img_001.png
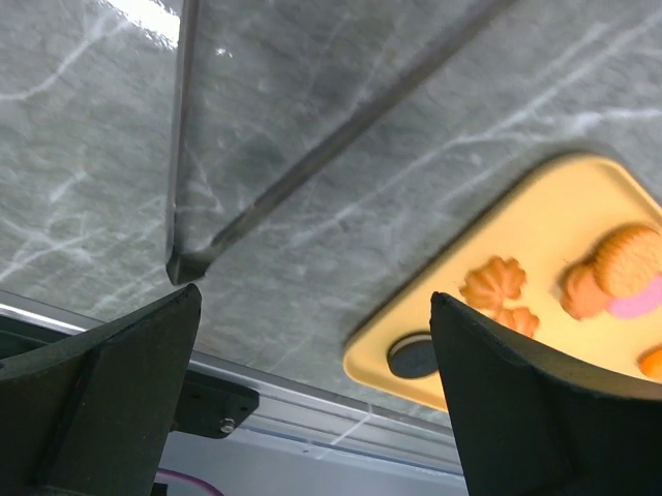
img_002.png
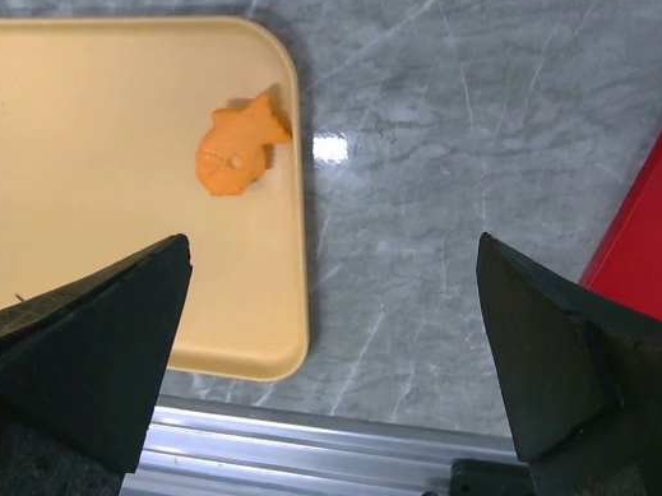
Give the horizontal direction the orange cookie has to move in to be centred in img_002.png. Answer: right
